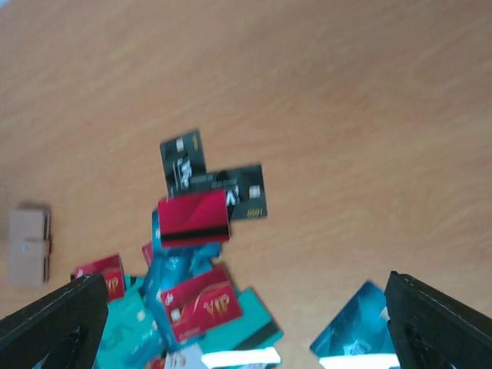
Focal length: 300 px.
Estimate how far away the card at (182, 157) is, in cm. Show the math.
True size: about 5.7 cm
Edges: (179, 136), (188, 185)
Size in pixels = sqrt((188 - 179)^2 + (185 - 136)^2) = 50 px
Distance = focal length * true size / size in pixels = 300 * 5.7 / 50 = 34.2 cm
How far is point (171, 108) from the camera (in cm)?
34.6
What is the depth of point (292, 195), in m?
0.28
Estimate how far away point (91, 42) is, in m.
0.41
